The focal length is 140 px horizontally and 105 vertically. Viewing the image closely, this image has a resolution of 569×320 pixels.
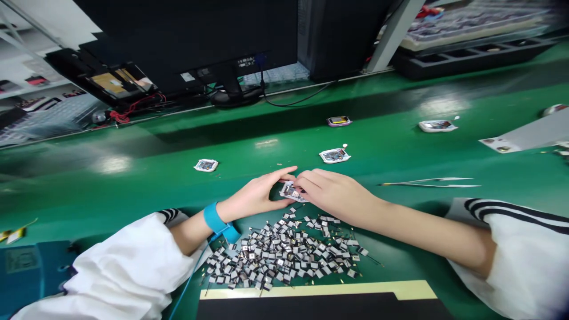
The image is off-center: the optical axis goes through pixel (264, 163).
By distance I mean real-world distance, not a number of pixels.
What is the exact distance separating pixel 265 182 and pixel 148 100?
652mm

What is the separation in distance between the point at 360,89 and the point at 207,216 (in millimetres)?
717

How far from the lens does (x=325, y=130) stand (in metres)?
0.330

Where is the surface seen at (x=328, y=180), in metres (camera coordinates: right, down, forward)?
(0.080, 0.029, 0.173)

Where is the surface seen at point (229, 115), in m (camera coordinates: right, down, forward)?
(-0.132, -0.238, 0.525)

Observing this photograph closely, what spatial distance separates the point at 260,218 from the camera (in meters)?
0.222

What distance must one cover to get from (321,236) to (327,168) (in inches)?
5.87

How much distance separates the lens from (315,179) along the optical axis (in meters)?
0.182

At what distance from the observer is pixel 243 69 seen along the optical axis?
1.414 feet

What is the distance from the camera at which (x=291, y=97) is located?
0.470m

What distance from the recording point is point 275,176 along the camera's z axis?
0.679 ft

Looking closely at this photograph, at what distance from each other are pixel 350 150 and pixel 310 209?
0.179m

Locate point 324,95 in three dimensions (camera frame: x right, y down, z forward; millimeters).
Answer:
(185, -274, 421)

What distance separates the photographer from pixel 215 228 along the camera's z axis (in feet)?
0.626

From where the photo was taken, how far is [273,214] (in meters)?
0.222

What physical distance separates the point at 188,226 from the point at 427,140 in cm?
46.7

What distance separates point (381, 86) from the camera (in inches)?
18.56
